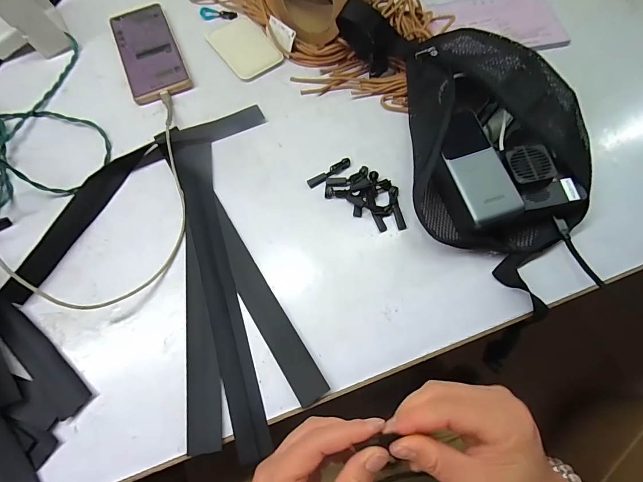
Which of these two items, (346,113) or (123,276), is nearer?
(123,276)

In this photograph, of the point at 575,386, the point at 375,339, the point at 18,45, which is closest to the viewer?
the point at 375,339

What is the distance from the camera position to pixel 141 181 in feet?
1.369

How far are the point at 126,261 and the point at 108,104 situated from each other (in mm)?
213

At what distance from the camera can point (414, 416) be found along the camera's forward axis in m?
0.230

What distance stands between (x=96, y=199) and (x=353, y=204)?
0.285m

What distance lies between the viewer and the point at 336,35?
0.455 meters

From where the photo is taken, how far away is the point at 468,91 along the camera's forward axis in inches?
16.25

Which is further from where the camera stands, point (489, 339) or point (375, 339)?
point (489, 339)

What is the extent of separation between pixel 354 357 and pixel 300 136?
0.865ft

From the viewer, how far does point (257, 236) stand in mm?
388

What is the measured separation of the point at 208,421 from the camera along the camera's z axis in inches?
12.33

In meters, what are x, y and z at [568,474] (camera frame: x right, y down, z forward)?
(0.178, 0.169, 0.252)

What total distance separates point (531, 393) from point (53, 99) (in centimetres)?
120.1

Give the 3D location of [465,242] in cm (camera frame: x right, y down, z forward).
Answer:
(14.9, 0.2, 36.8)

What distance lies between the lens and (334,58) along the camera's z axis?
475 mm

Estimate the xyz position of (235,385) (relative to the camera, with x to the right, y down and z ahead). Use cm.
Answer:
(-8.0, 13.5, 33.1)

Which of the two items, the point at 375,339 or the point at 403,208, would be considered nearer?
the point at 375,339

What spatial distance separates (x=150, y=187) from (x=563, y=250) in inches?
18.00

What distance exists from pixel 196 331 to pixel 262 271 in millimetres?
87

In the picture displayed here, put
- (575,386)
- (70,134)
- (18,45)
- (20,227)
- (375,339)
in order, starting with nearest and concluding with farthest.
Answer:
(375,339)
(20,227)
(70,134)
(18,45)
(575,386)

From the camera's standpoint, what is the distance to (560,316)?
96.2 centimetres

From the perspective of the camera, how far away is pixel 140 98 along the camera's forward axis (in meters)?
0.456
